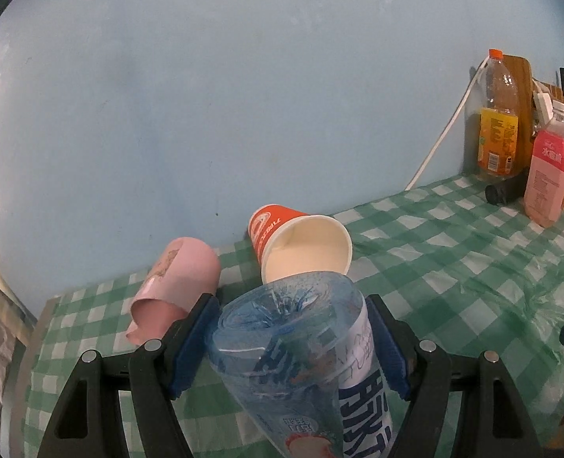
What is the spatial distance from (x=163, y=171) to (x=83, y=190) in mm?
128

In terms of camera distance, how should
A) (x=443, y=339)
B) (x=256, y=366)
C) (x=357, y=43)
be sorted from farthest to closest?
(x=357, y=43) → (x=443, y=339) → (x=256, y=366)

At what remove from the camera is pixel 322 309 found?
0.261 feet

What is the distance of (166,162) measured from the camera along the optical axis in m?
0.265

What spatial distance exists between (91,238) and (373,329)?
1.236 ft

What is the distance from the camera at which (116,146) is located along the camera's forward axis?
236 mm

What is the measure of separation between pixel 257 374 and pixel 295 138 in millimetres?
278

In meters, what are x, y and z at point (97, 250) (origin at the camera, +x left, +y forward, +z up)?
(0.284, 0.290, -0.032)

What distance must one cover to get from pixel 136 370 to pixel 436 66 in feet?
1.591

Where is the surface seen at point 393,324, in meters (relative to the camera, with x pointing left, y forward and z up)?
(-0.042, 0.080, -0.037)

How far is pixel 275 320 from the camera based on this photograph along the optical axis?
8.2 cm

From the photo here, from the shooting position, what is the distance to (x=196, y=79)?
227mm

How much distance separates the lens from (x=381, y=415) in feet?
0.243

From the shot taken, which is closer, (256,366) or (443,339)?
(256,366)

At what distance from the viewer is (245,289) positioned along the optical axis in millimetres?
258

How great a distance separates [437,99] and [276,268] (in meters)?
0.377

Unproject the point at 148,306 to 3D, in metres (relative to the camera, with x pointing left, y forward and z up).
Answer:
(0.128, 0.198, -0.074)

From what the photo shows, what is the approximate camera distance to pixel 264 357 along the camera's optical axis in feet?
0.223

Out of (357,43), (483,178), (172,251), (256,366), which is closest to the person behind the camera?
(256,366)

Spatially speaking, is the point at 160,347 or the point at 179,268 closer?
the point at 160,347

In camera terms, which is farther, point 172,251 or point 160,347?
point 172,251

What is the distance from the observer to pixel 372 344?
0.249 ft

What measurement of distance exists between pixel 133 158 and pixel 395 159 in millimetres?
376
